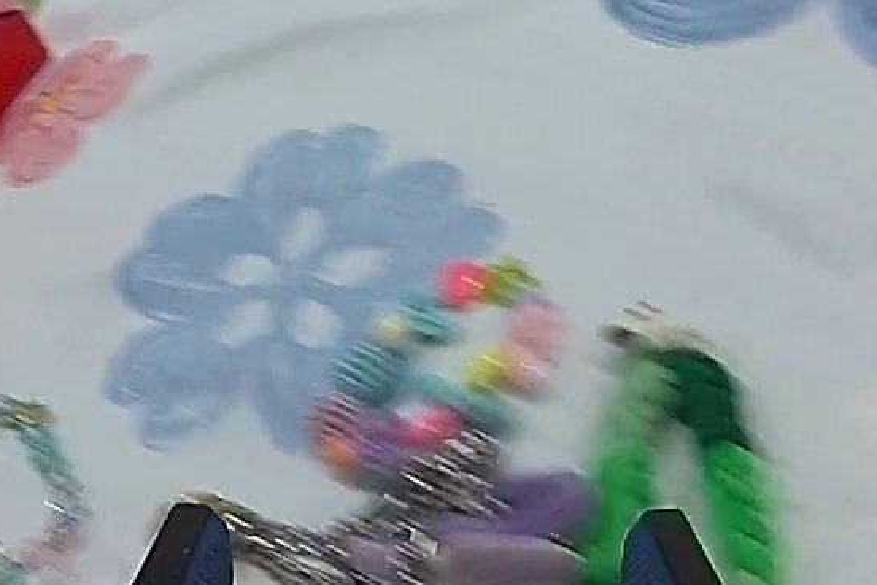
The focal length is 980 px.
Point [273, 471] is 0 mm above the bed.
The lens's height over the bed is 183 mm.
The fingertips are 66 mm off the bed.
